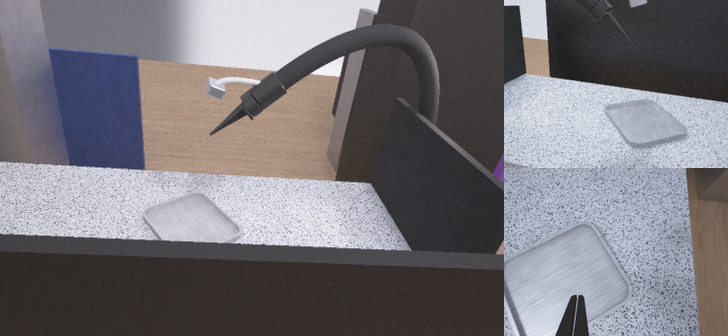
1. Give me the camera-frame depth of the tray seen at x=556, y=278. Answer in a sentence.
That's 327 millimetres.
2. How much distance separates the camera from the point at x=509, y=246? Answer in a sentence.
It's about 336 millimetres away.
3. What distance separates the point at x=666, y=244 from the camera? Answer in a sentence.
It's about 384 millimetres away.
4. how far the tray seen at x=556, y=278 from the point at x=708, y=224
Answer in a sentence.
I'd say 1303 millimetres.
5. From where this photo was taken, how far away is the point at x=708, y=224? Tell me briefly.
Around 1330 millimetres.
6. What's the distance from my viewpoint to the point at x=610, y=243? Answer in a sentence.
I'd say 369 millimetres.
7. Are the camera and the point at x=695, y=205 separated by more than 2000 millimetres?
no
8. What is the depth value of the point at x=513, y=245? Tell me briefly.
Maybe 338 millimetres.
